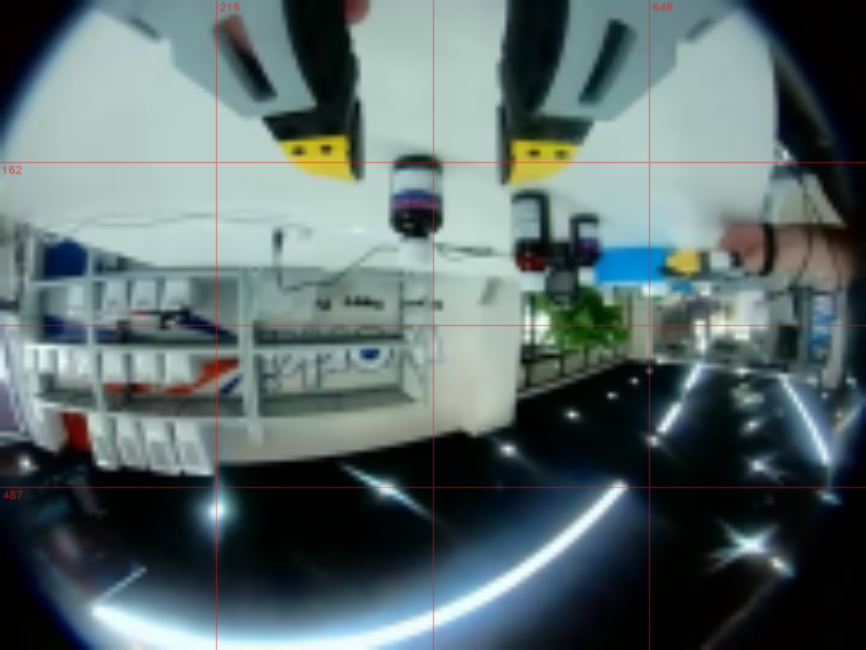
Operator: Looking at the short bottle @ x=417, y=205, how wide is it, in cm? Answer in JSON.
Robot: {"value_cm": 4.4}
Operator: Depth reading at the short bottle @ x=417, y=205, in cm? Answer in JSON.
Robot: {"value_cm": 22.2}
